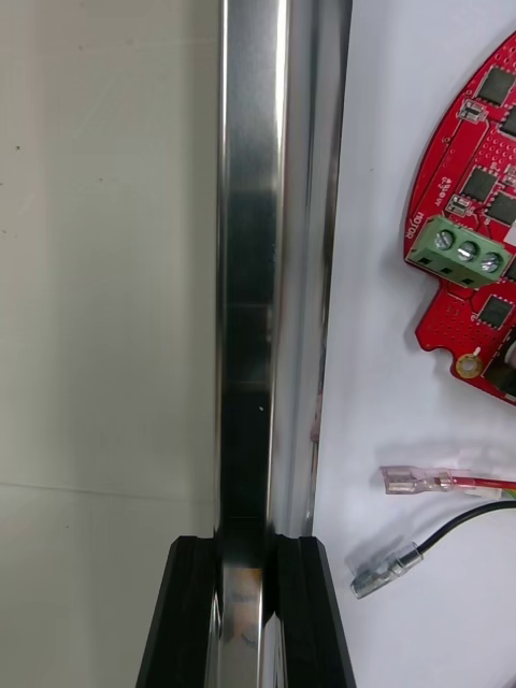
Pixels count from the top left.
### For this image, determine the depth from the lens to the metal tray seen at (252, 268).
About 2.7 inches.

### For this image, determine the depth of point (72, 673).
About 5.6 inches.

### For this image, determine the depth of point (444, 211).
About 3.6 inches.

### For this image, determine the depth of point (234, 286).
About 2.8 inches.

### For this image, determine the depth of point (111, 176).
About 3.8 inches.

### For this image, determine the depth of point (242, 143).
About 2.6 inches.

